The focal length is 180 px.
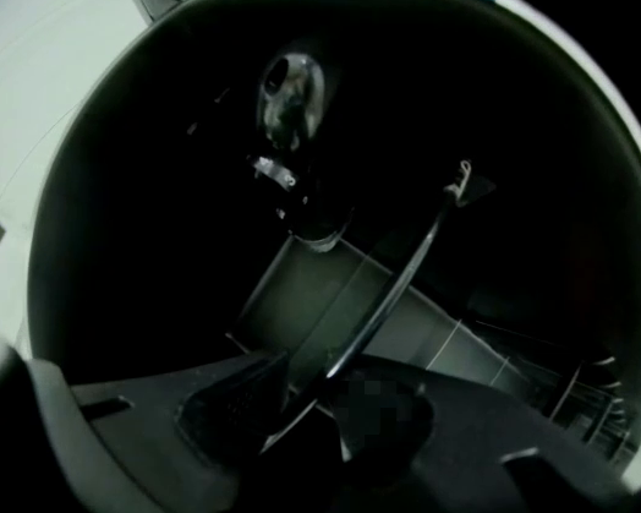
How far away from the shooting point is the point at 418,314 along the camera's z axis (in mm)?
289

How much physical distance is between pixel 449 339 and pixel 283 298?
0.304m

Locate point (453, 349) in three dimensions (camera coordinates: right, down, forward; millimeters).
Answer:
(239, 164, 273)

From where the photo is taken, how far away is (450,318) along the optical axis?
0.280 m

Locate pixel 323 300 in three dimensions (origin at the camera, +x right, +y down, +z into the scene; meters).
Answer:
(0.005, 0.073, 0.299)

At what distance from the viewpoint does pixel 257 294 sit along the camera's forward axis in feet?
1.031

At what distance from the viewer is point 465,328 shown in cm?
27.3

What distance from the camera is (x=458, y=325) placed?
0.906 ft

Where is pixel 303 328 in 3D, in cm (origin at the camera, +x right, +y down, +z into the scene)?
(-2.7, 12.2, 29.8)

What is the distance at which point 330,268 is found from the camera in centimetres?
30.3

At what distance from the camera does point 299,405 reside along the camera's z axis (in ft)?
0.264

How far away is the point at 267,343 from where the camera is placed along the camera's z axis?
30.1 centimetres

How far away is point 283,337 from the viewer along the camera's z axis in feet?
0.985
